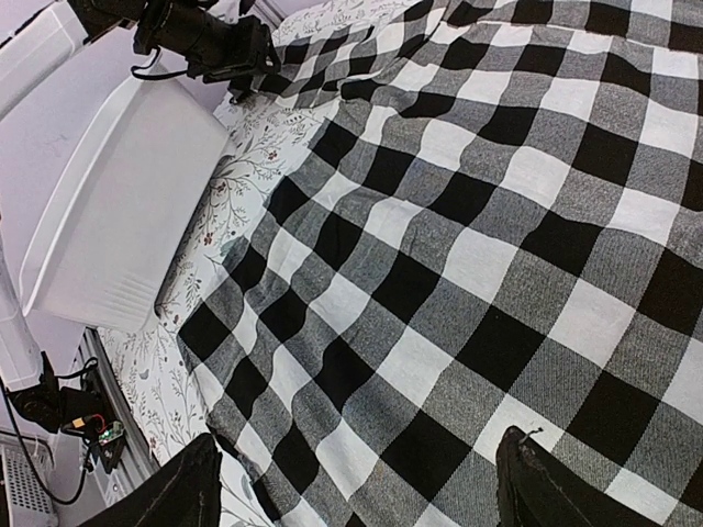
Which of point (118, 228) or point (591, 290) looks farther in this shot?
point (118, 228)

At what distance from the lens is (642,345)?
15.7 centimetres

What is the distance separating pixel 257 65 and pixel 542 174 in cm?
33.3

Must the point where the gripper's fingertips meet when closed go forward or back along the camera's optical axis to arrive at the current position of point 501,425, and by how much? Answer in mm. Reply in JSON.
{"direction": "forward", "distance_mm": 88}

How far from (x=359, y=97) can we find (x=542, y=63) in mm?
175

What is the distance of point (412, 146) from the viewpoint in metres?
0.30

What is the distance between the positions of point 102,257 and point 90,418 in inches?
9.32

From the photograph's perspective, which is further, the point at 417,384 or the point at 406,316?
the point at 406,316

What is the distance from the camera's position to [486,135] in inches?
10.39

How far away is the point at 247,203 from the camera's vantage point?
0.41 meters

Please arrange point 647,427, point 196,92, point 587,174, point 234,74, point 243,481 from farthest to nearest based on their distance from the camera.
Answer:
point 196,92, point 234,74, point 243,481, point 587,174, point 647,427

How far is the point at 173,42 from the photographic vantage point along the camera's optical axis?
0.30 metres

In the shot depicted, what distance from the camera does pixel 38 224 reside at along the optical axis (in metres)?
0.45

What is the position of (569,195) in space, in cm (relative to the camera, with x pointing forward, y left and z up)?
(21.3, -14.0, 4.2)

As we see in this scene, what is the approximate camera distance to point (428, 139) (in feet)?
0.94

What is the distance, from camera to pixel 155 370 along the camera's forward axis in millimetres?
396

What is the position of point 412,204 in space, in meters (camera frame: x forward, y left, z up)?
(0.276, -0.044, 0.043)

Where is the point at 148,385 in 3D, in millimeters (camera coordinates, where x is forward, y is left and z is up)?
(392, 248, -151)

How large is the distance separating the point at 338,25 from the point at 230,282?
0.41 m

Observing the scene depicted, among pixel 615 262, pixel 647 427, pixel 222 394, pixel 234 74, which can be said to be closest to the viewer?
pixel 647 427

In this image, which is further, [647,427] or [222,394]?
[222,394]

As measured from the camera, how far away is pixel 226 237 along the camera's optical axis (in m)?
0.41

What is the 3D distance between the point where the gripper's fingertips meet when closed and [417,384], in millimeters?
133

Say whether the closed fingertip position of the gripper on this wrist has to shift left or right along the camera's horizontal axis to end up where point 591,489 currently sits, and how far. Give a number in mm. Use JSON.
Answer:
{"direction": "right", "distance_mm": 47}

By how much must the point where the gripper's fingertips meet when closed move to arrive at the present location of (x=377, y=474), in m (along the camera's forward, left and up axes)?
(0.099, -0.012, -0.071)

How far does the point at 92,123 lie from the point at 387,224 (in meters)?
0.55

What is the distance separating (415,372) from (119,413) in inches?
16.64
